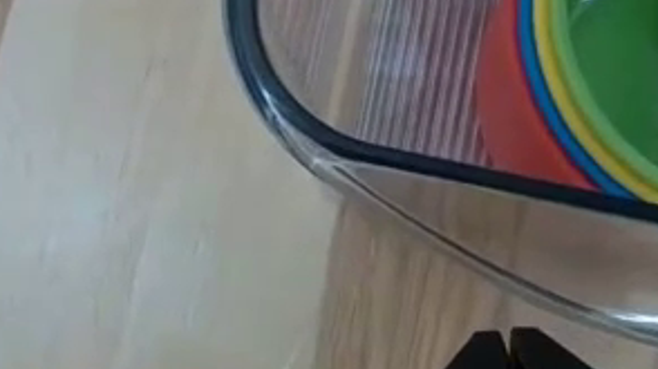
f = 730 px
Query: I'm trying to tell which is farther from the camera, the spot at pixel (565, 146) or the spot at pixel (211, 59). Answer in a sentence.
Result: Comparing how far the spot at pixel (565, 146) and the spot at pixel (211, 59) are from the camera, the farther is the spot at pixel (211, 59).
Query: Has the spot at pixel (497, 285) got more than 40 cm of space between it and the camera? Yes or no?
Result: No.
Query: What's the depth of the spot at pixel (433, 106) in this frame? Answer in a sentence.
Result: The spot at pixel (433, 106) lies at roughly 19 cm from the camera.
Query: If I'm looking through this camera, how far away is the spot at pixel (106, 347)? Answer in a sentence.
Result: Measured from the camera, the spot at pixel (106, 347) is 18 cm away.
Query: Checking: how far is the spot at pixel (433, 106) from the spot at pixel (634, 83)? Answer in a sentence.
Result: The direct distance between the spot at pixel (433, 106) and the spot at pixel (634, 83) works out to 5 cm.
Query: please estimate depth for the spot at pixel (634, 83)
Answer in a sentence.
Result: Looking through the camera, the spot at pixel (634, 83) is about 17 cm away.
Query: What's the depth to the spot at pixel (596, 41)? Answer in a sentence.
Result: The distance between the lens and the spot at pixel (596, 41) is 18 cm.
